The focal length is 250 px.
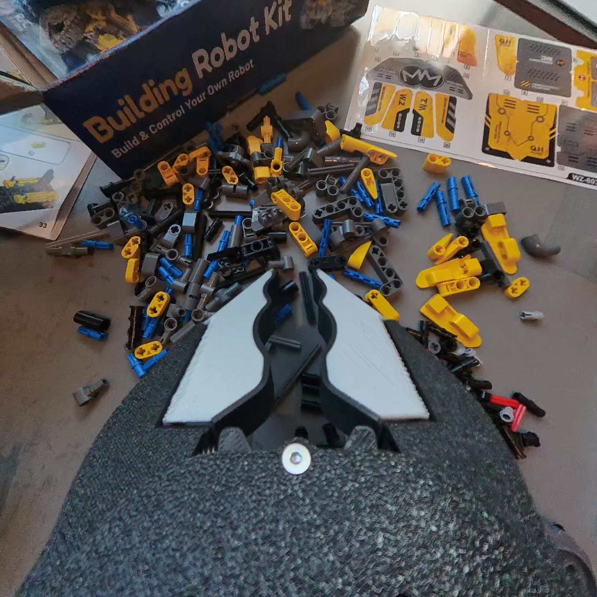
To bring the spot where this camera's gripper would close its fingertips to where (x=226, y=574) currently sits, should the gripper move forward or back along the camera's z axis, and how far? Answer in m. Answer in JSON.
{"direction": "back", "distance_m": 0.115}

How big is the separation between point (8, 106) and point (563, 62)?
349 millimetres

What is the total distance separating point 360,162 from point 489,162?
0.096m

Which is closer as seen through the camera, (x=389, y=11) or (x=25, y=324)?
(x=25, y=324)

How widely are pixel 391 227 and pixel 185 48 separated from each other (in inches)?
6.01

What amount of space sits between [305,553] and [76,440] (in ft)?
0.524

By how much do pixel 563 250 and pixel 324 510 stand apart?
0.218m

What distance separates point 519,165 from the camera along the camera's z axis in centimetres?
17.7

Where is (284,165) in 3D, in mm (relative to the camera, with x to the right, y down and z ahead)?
(-9, -88, 166)

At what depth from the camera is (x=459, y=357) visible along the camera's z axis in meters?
0.146

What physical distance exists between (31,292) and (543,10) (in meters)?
0.438

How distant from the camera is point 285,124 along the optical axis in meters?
0.175

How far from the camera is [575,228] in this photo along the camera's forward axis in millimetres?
168

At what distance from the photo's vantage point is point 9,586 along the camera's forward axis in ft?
0.401

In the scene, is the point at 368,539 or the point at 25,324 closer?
the point at 368,539

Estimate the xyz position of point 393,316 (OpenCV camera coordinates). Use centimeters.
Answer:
(5.6, 1.0, 14.7)

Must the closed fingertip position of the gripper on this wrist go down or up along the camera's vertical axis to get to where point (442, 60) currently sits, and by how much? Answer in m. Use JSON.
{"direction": "up", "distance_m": 0.171}

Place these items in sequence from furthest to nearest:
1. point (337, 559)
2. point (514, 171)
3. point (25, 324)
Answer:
point (514, 171) > point (25, 324) > point (337, 559)

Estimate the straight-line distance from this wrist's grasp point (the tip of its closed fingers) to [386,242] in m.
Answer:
0.060

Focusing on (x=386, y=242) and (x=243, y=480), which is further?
(x=386, y=242)

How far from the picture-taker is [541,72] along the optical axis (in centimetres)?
19.4

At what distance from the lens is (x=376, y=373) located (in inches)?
2.96

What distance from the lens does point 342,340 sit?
3.44 inches

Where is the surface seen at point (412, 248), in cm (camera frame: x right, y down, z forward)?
(7.5, -3.2, 16.4)

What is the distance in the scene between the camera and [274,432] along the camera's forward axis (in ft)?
0.459

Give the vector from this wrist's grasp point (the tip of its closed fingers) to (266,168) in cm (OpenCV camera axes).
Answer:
(-2.1, -7.2, 1.3)

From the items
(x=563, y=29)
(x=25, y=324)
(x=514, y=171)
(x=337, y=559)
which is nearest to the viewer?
(x=337, y=559)
